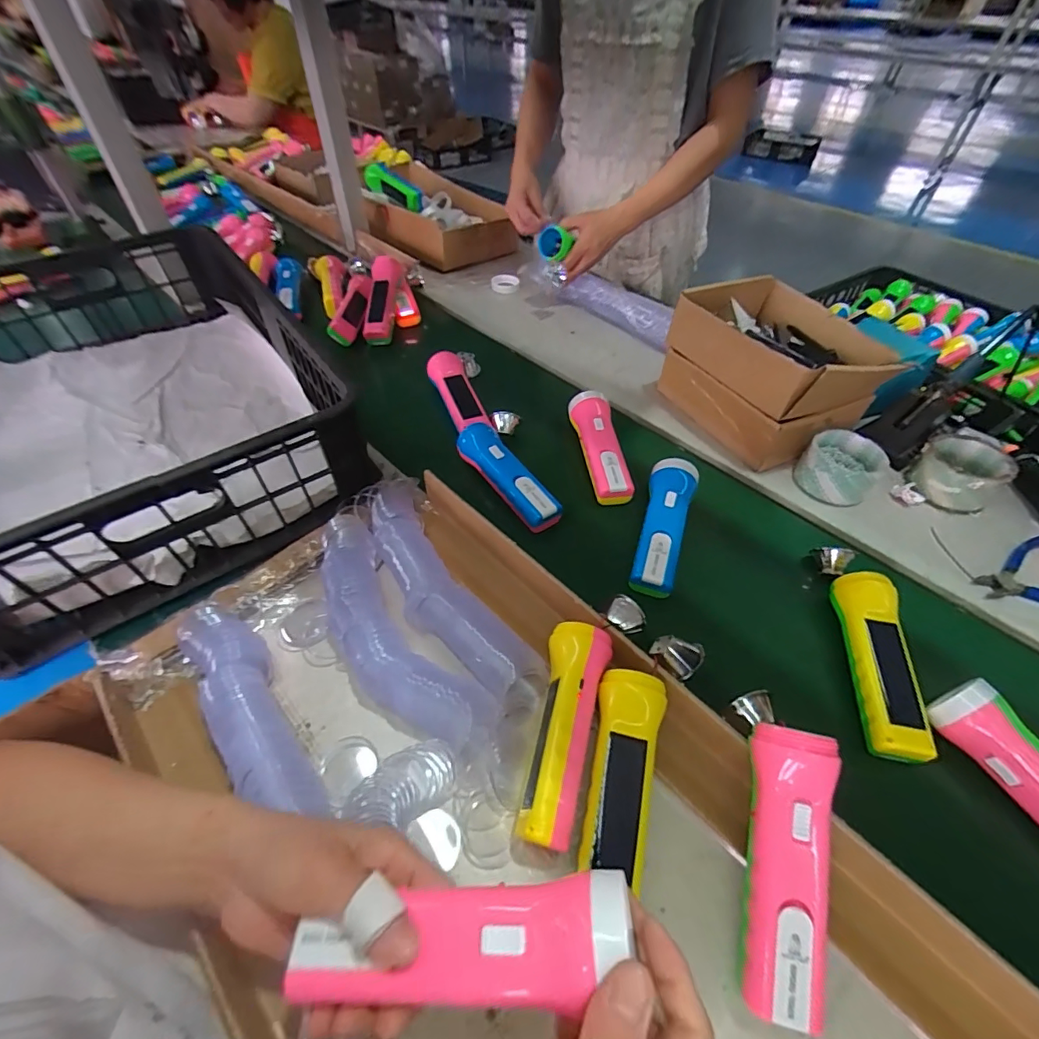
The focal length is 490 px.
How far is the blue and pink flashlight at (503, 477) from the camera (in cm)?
56.8
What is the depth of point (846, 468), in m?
0.560
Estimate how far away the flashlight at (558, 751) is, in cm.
37.1
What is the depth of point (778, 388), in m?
0.574
